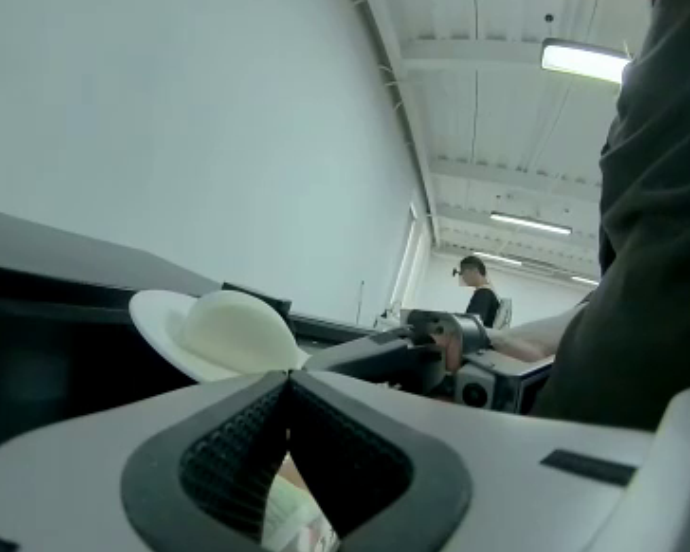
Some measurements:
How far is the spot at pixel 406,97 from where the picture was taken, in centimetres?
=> 228.5
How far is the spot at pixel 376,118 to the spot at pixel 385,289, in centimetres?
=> 190.5
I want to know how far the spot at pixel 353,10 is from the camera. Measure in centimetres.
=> 138.9
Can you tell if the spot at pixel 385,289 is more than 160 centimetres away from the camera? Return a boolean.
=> True
